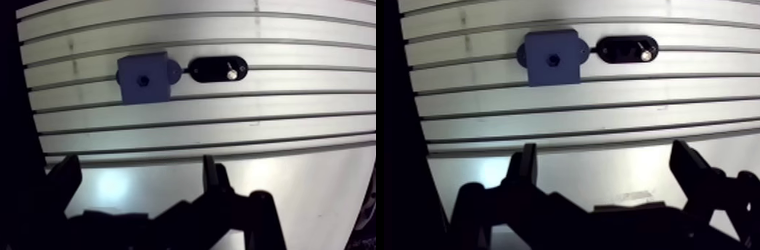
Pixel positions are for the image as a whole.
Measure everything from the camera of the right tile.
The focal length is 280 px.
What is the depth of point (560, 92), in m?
0.48
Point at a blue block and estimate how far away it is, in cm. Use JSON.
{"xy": [552, 56], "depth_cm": 39.1}
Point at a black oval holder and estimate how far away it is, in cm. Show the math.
Pixel: (616, 49)
Opposite edges: (626, 36), (626, 63)
Size in the image = 63 − 36 = 27 px
True size ≈ 4.4 cm
Distance = focal length × true size ÷ size in the image = 280 × 4.4 ÷ 27 = 45.6 cm
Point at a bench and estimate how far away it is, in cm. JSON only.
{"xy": [612, 115], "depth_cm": 49.4}
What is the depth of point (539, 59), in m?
0.39
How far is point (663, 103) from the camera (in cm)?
48.9
